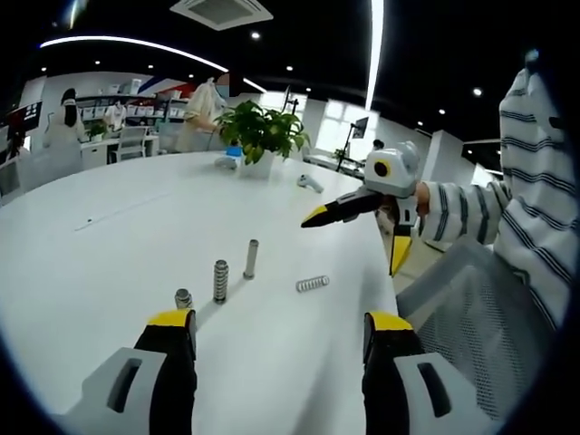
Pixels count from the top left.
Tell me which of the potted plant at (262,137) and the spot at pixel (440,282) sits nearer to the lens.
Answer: Looks like the spot at pixel (440,282).
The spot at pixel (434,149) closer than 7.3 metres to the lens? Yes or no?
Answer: Yes.
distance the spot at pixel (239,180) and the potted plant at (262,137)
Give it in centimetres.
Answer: approx 19.4 centimetres
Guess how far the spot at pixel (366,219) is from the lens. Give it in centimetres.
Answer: 62.7 centimetres or so.
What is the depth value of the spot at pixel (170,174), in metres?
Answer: About 0.626 metres.
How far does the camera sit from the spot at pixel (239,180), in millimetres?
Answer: 712 millimetres, roughly.
